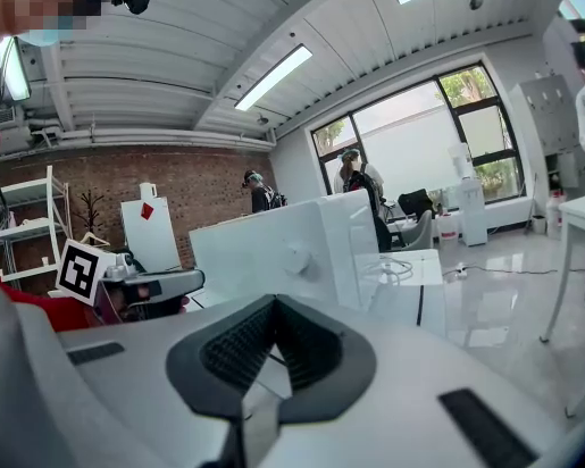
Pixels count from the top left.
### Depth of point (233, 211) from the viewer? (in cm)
295.5 cm.

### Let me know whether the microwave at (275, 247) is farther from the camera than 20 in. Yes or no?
No.

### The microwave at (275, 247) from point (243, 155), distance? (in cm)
344.5 cm.

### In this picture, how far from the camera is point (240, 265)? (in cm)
32.9 cm.

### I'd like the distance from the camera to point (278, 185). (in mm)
3742 mm.

